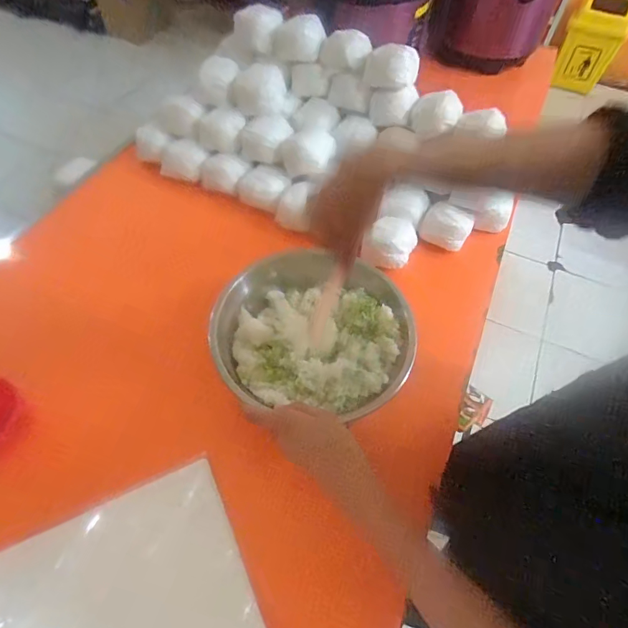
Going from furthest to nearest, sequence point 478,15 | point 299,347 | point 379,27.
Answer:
point 478,15 → point 379,27 → point 299,347

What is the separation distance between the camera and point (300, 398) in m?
0.462

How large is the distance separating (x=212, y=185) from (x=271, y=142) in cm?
12.2

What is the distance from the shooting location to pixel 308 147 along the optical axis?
652 millimetres

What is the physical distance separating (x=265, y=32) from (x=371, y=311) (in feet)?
1.633

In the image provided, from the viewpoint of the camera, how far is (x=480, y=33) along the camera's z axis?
96.5cm

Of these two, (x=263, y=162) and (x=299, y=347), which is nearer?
(x=299, y=347)

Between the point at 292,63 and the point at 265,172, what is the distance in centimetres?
18.8

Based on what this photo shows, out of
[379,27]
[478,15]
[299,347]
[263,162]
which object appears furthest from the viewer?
[478,15]

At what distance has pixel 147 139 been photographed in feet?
2.355

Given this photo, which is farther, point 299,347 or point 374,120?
point 374,120

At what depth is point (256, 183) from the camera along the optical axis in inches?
26.23

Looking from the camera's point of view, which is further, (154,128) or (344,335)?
(154,128)

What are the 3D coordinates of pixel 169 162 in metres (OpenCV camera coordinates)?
(-0.238, -0.250, 0.699)

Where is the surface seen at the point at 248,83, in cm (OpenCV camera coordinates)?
(-10.1, -35.8, 65.9)

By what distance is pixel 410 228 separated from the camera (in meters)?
0.622

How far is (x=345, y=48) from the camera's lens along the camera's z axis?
653mm

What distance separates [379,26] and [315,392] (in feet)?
2.360

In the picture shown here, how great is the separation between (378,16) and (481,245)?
46.0 centimetres

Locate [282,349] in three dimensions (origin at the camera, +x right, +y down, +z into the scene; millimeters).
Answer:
(-37, 41, 497)

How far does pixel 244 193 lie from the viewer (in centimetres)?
66.9

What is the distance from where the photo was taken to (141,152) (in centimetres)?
72.5

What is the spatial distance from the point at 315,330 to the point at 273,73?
1.475ft
